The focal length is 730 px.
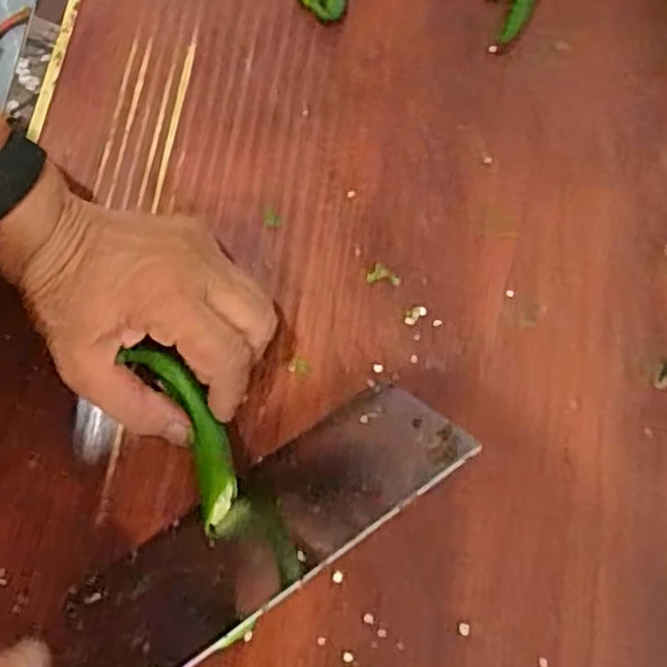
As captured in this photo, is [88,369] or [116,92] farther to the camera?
[116,92]

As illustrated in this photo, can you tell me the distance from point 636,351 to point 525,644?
0.142 metres

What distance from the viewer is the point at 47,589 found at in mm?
339

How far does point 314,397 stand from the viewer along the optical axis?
369mm

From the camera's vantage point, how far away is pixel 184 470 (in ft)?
1.157

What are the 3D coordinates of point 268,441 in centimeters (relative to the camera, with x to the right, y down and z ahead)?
(-3.5, 4.8, 36.6)

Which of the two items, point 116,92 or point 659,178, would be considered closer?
point 116,92

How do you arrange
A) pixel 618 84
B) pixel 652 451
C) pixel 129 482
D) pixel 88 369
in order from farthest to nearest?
pixel 618 84
pixel 652 451
pixel 129 482
pixel 88 369

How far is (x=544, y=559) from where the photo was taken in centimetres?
37.2

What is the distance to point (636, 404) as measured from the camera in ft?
1.276

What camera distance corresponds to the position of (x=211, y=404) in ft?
1.112

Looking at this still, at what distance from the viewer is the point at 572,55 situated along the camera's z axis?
0.433 meters

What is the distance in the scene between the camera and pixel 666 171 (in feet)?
1.387

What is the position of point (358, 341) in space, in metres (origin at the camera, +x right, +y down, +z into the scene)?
(0.008, 0.001, 0.379)

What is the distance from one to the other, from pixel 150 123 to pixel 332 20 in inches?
4.85

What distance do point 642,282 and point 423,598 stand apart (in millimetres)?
186

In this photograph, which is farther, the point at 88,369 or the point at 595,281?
the point at 595,281

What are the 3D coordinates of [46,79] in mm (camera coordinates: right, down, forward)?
(-169, -149, 387)

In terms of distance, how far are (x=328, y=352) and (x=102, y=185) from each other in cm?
14.4

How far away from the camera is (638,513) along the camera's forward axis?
381mm

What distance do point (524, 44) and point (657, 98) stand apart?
7.6 cm

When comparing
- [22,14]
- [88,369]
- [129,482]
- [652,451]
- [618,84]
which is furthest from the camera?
[22,14]

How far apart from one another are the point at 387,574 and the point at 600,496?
0.103m
